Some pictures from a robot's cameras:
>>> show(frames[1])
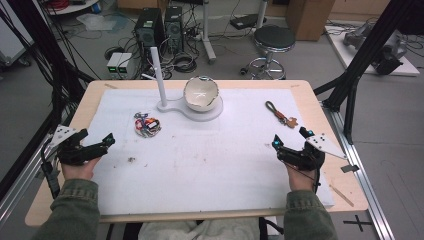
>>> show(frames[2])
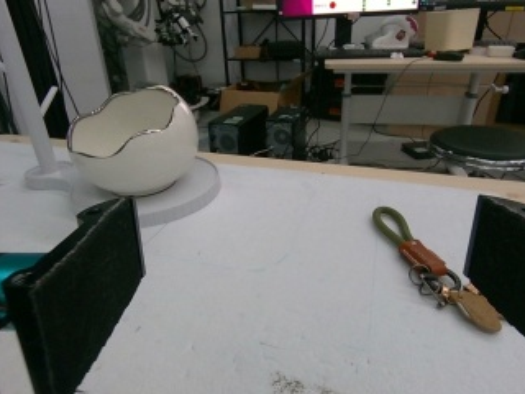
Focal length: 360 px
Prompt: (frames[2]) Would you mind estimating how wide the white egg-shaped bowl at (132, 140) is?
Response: 0.127m

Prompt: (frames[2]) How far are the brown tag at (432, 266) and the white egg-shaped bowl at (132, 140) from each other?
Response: 0.276m

